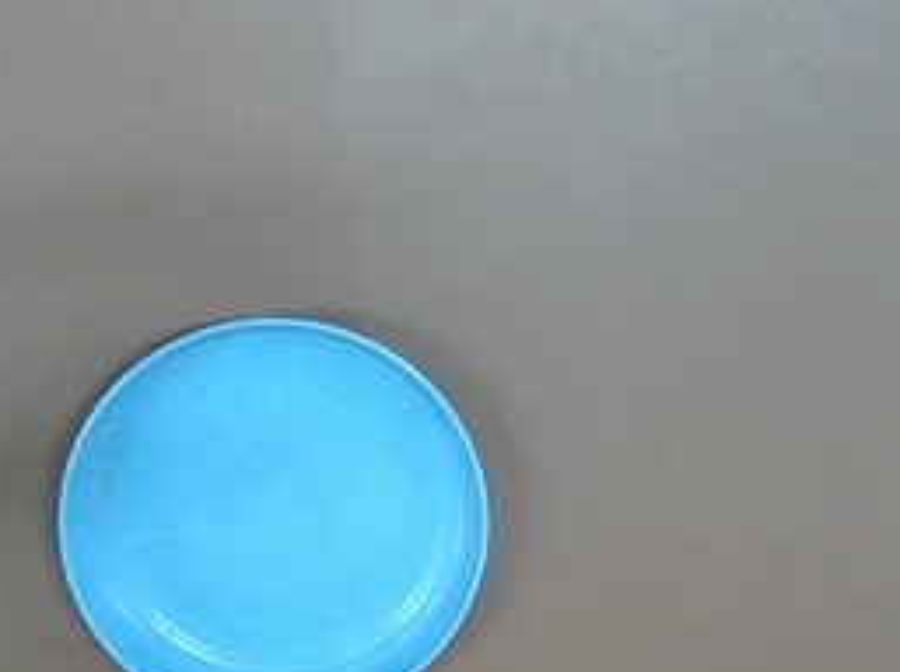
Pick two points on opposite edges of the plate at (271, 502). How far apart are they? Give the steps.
Real size: about 20.0 cm
Edge pixels: (57, 521), (488, 521)
Size in the image = 488 - 57 = 431 px
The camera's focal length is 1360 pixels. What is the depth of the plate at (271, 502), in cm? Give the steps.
Distance = focal length * real size / size in the image = 1360 * 20.0 / 431 = 63.1 cm
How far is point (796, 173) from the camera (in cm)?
63.2
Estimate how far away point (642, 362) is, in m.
0.645
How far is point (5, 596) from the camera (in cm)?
65.2
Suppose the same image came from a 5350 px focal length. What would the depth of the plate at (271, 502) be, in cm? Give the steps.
Distance = focal length * real size / size in the image = 5350 * 20.0 / 431 = 248.3 cm
